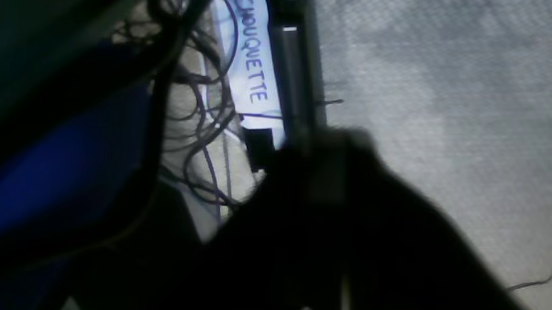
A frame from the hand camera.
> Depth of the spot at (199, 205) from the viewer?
81.7 centimetres
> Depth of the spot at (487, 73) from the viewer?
63.7 centimetres
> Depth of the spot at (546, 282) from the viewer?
80.1 centimetres
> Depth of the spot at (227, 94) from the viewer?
70.1 centimetres
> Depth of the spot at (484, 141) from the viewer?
68.6 centimetres
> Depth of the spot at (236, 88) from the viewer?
67.9 centimetres
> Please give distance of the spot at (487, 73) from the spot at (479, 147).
11.0 centimetres
